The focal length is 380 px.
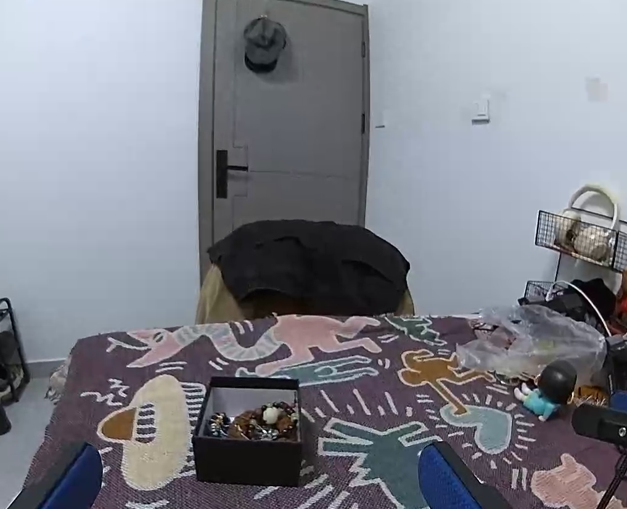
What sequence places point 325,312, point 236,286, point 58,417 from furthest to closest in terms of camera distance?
point 325,312 → point 236,286 → point 58,417

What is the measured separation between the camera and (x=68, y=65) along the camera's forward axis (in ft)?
4.543

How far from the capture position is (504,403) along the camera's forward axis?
493 millimetres

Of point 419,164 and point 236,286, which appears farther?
point 419,164

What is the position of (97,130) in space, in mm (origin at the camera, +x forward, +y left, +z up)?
(1514, 969, 633)

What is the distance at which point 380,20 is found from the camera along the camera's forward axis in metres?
1.760

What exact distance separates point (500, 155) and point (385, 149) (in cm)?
77.7

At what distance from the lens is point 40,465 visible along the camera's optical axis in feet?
0.872

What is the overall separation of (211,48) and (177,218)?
0.874 m

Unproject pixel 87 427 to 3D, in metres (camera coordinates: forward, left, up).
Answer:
(0.357, 0.266, -0.197)

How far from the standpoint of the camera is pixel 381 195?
193.3 centimetres

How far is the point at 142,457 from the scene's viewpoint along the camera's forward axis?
331 millimetres

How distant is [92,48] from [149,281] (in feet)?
4.080

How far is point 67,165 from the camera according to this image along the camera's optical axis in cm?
148.7

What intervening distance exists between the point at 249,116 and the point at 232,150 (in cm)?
18.9

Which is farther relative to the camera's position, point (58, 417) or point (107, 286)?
point (107, 286)

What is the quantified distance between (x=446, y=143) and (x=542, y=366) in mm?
1139

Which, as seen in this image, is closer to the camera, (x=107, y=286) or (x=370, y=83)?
(x=107, y=286)

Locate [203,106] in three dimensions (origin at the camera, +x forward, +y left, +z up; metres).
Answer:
(1.672, 0.490, 0.729)

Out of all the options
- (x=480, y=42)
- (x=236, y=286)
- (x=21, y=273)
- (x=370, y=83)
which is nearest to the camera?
(x=236, y=286)

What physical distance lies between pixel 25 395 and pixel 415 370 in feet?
6.179

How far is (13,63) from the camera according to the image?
125.9cm

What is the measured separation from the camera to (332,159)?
1.977 m
